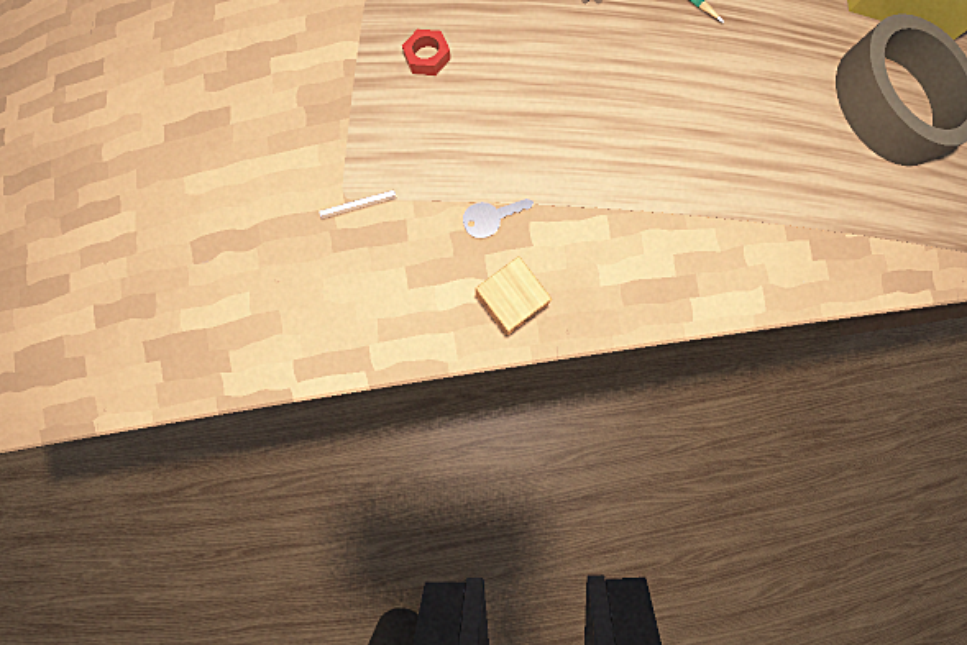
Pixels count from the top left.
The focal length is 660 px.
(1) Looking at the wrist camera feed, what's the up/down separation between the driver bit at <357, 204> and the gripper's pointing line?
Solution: Up by 16mm.
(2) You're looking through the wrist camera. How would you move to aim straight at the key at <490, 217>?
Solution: Left by 22mm, up by 5mm.
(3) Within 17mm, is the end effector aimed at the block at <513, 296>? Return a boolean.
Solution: False
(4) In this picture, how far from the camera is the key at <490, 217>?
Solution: About 367mm.
